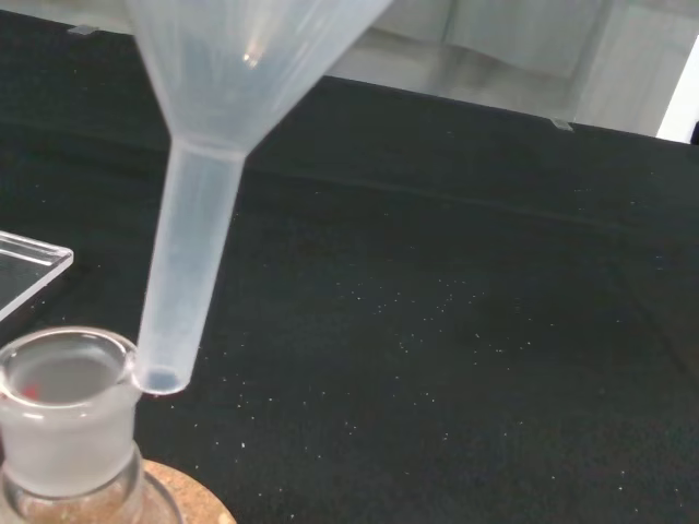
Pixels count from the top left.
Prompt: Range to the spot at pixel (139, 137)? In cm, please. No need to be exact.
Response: 48cm.

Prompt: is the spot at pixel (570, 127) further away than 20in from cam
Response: Yes.

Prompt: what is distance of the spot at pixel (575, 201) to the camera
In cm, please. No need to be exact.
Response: 54cm.

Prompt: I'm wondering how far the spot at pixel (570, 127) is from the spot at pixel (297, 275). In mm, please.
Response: 517mm.

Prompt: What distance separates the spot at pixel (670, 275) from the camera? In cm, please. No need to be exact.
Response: 44cm.

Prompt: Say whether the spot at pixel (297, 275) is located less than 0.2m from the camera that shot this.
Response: No.

